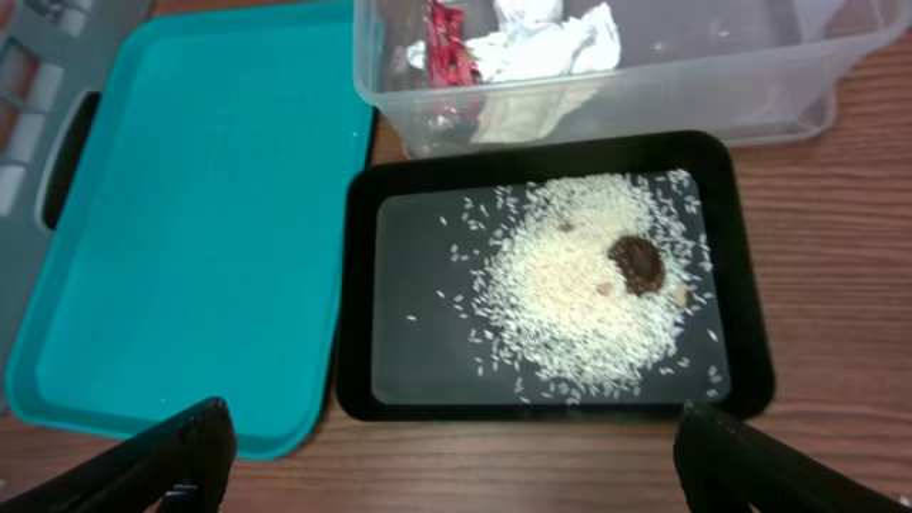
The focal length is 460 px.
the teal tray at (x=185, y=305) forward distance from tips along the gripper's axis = 27.0 cm
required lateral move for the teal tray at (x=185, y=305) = left
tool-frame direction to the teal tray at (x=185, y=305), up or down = down
